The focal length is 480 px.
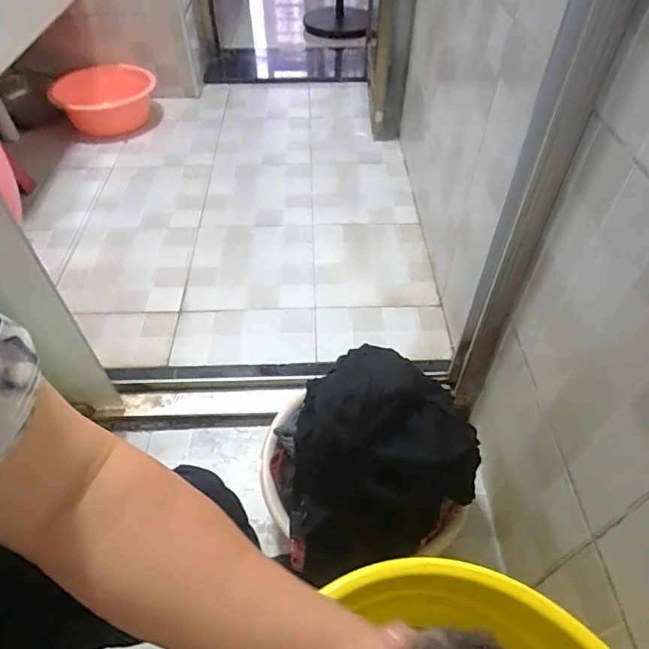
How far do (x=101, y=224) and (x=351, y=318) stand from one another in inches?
29.51

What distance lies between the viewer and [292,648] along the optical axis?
269 mm

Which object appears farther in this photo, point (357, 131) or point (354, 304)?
point (357, 131)

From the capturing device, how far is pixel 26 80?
166.0cm

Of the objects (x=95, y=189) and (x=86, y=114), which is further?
(x=86, y=114)

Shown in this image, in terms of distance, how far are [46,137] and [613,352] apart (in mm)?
1744

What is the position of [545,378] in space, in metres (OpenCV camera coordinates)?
(0.279, 0.069, 0.608)

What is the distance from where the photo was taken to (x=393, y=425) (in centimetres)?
61.9

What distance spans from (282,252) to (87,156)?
2.661 feet

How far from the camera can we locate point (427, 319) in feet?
3.495

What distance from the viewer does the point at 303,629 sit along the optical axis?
275 millimetres

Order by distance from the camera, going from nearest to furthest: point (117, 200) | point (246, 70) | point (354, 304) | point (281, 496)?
1. point (281, 496)
2. point (354, 304)
3. point (117, 200)
4. point (246, 70)

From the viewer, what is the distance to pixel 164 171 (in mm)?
1494

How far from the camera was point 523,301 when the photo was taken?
2.258 ft

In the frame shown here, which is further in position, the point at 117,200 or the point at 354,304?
the point at 117,200

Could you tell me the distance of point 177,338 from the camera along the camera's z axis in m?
1.034

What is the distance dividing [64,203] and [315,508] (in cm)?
121.3

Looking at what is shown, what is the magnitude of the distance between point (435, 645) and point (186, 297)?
938mm

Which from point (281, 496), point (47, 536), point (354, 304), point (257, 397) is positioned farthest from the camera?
point (354, 304)

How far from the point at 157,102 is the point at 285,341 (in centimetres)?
131.5

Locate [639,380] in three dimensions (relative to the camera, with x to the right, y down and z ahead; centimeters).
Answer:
(28.5, 5.1, 43.6)

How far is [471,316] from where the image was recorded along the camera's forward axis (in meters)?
0.875

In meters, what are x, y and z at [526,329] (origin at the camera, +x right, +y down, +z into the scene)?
(0.279, 0.007, 0.668)
